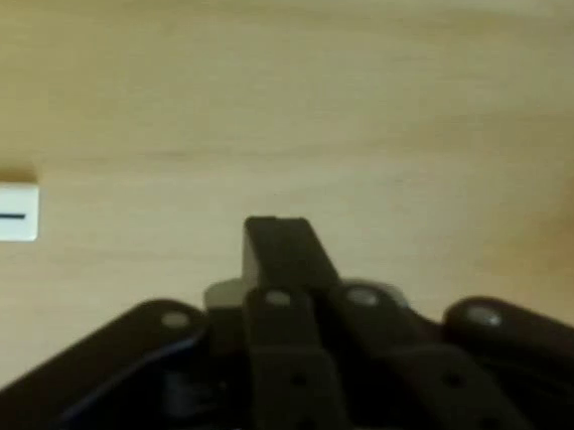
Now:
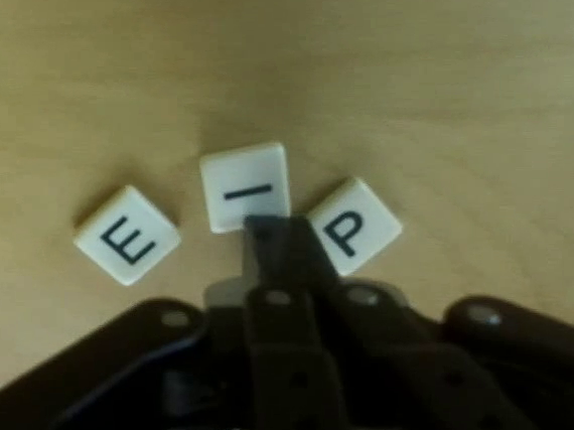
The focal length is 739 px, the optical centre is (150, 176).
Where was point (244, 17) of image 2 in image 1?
out of view
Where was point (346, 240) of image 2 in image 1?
out of view
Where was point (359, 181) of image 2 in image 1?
out of view
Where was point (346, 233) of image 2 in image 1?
out of view
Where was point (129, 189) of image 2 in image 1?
out of view
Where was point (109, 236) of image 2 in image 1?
out of view
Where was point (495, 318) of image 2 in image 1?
on the gripper
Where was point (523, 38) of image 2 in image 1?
out of view
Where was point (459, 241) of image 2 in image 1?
out of view
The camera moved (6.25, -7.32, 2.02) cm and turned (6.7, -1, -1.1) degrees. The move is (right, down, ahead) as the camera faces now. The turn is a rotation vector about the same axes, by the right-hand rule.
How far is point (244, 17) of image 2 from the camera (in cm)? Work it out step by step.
Same point in image 1: out of view, so can't triangulate
Depth by eye ≈ 15.6 cm
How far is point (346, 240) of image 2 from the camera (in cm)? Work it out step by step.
Same point in image 1: out of view, so can't triangulate
Depth by eye ≈ 17.6 cm
